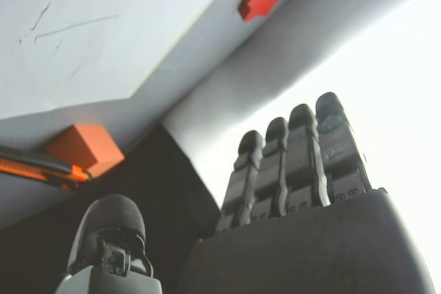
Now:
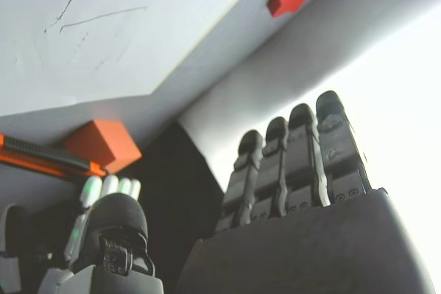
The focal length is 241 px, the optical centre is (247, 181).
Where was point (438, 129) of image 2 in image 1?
[408, 123]
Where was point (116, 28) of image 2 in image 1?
[90, 36]
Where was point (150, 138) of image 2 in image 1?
[133, 141]
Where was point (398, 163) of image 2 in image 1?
[373, 157]
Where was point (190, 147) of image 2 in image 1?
[174, 149]
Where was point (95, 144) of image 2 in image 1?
[76, 148]
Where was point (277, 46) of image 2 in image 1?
[254, 48]
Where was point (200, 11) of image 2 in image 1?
[172, 17]
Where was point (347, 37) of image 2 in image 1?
[319, 39]
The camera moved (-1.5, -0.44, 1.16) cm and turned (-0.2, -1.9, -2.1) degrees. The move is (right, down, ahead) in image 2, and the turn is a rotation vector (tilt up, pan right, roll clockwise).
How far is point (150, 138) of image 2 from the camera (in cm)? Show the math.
Same point in image 1: (133, 141)
Lens distortion: small
Corrected for the turn = (133, 141) rotated by (0.2, 1.9, 2.1) degrees = (144, 137)
Shift in x = 144 - 150 = -6 px, too small to triangulate
Depth: about 55.7 cm
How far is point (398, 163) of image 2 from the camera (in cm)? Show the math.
Same point in image 1: (373, 157)
Lens distortion: small
Corrected for the turn = (373, 157) rotated by (0.2, 1.9, 2.1) degrees = (384, 161)
Shift in x = 384 - 398 = -14 px
Pixels from centre = 384 - 247 = 137 px
Depth = (focal length * move right - pixels from centre * move ahead) / shift = (241 * (-1.5) - 137 * 1.16) / (-14) = (-361.5 - 158.92) / (-14) = -520.42 / (-14) = 37.2 cm
